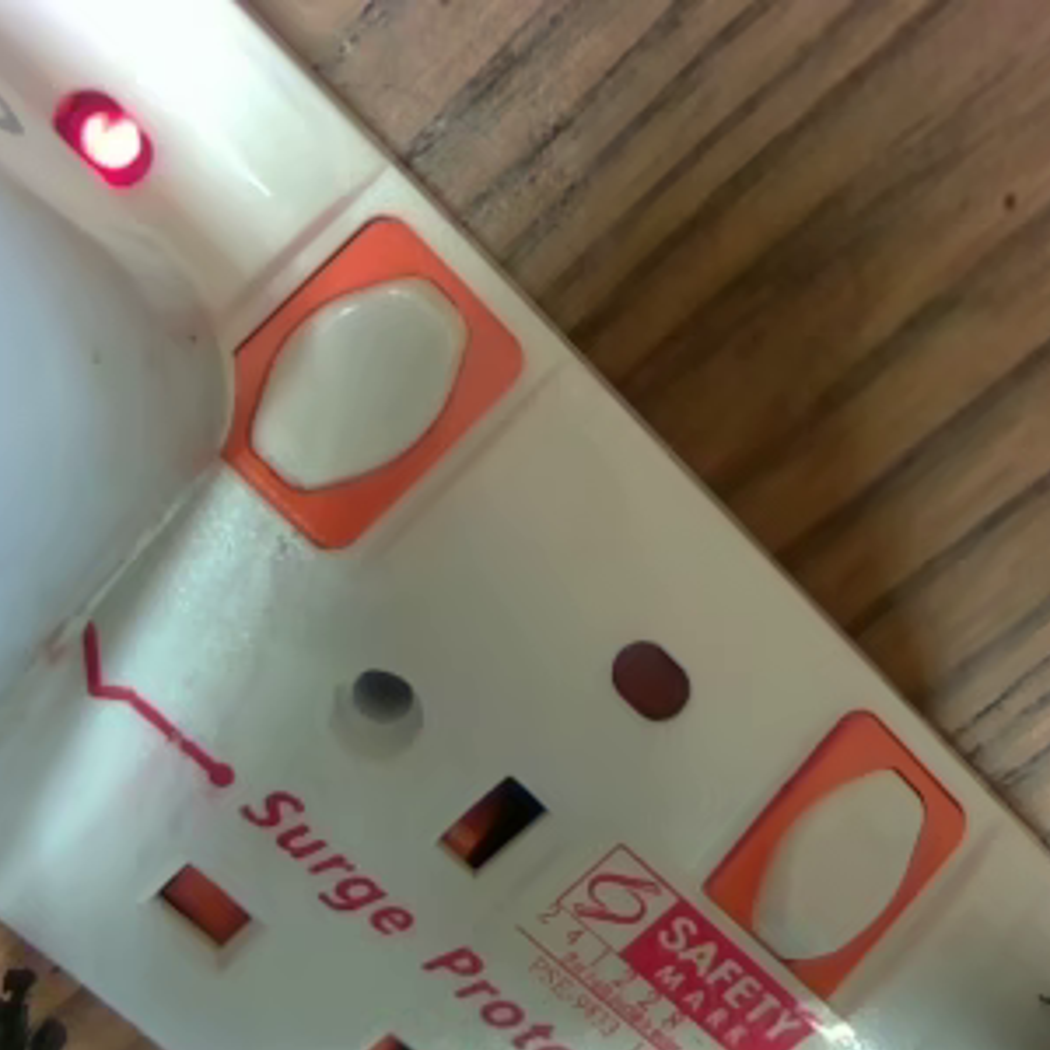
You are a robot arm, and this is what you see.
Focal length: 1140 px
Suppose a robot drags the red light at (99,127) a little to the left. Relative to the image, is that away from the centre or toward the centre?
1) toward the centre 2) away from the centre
2)
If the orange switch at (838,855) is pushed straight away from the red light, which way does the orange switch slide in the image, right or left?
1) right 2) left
1)
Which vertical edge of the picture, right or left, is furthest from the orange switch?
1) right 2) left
2)
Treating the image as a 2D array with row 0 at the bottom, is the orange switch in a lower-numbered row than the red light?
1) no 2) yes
2)
